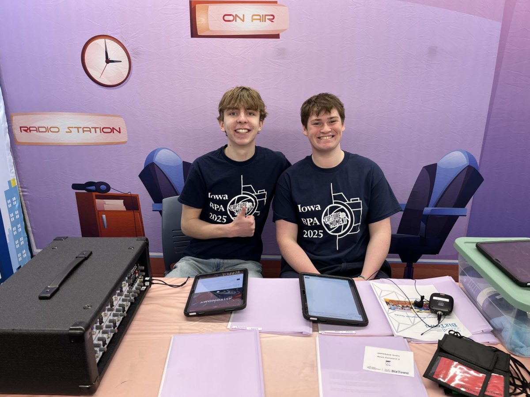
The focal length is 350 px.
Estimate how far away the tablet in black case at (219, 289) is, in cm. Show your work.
Endpoints: (188, 297), (247, 289)
True size ≈ 20.1 cm
Size in the image = sqrt((247 - 188)^2 + (297 - 289)^2) = 60 px
Distance from the camera = focal length * true size / size in the image = 350 * 20.1 / 60 = 117.3 cm
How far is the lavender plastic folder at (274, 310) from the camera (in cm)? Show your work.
Endpoints: (227, 324), (312, 327)
True size ≈ 26.9 cm
Size in the image = sqrt((312 - 227)^2 + (327 - 324)^2) = 85 px
Distance from the camera = focal length * true size / size in the image = 350 * 26.9 / 85 = 110.8 cm
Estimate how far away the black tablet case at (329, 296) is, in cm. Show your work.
Endpoints: (300, 274), (367, 324)
True size ≈ 25.4 cm
Size in the image = sqrt((367 - 300)^2 + (324 - 274)^2) = 84 px
Distance from the camera = focal length * true size / size in the image = 350 * 25.4 / 84 = 105.8 cm
